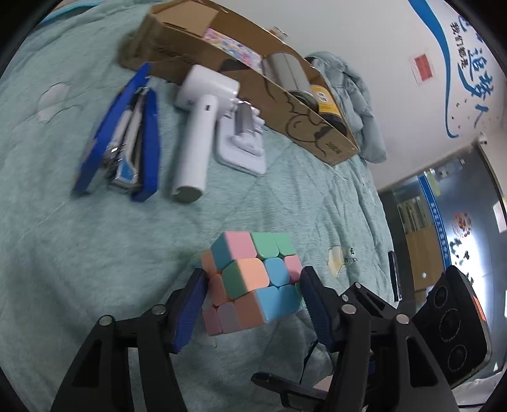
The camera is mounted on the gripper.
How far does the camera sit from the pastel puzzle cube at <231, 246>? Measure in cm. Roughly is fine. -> 11 cm
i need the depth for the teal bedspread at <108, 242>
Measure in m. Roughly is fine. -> 0.11 m
